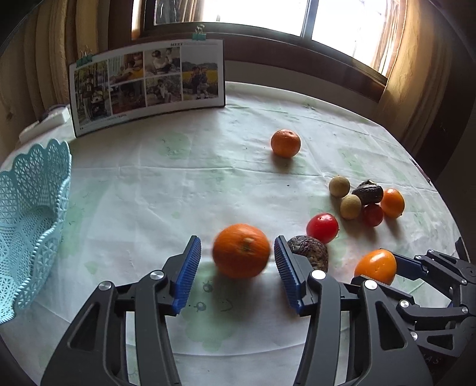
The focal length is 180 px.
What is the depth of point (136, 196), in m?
0.16
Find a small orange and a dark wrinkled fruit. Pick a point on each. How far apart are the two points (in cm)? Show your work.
Small orange: pixel (285, 141), depth ≈ 21.5 cm
Dark wrinkled fruit: pixel (305, 246), depth ≈ 12.1 cm
Offset in the image plane ≈ 10.4 cm
Depth offset = 21.5 - 12.1 = 9.4 cm
Total distance = sqrt(offset in the image plane^2 + depth offset^2) = sqrt(10.4^2 + 9.4^2) = 14.0 cm
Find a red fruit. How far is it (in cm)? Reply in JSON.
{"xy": [323, 227], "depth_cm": 13.7}
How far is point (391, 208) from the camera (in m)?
0.17
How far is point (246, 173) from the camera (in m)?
0.20
